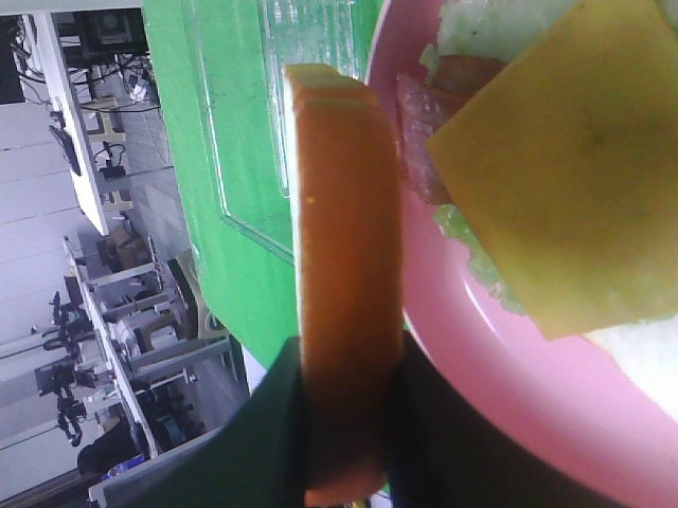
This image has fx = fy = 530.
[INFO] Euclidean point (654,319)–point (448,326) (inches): 4.1
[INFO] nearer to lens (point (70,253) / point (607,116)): point (607,116)
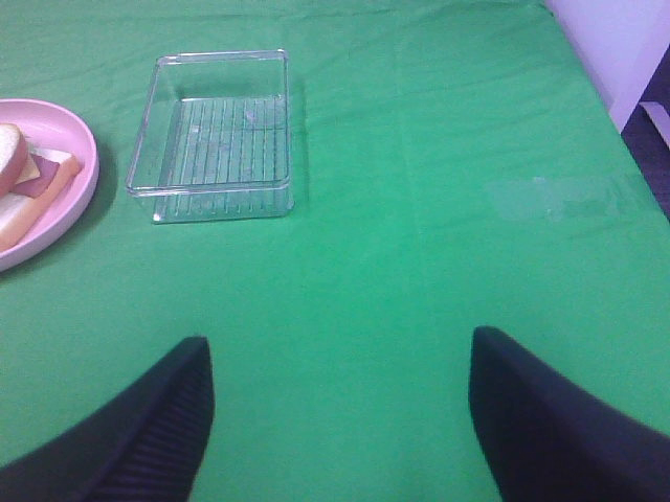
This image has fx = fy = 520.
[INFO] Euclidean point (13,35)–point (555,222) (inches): 25.2
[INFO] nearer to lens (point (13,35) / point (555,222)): point (555,222)
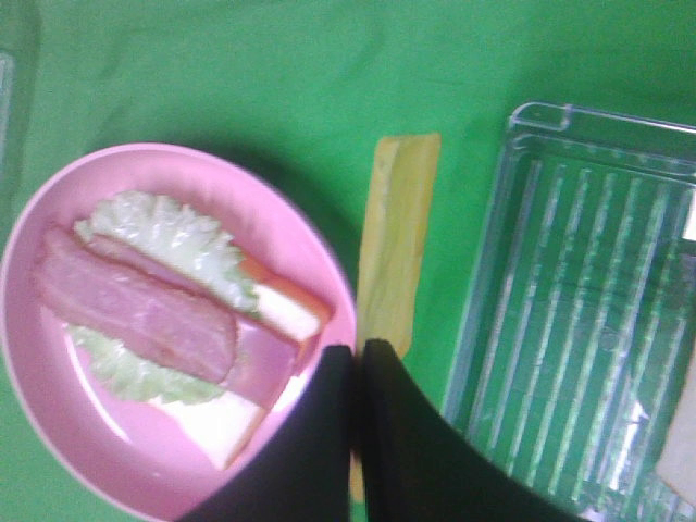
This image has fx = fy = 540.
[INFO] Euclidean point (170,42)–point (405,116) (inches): 5.2
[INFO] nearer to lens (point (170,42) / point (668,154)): point (668,154)
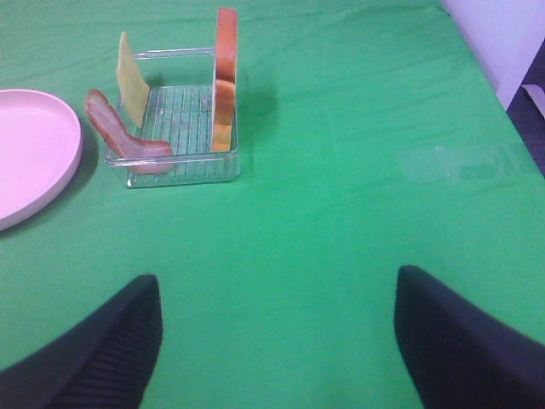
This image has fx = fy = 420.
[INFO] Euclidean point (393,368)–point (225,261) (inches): 6.7
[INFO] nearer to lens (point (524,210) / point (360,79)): point (524,210)
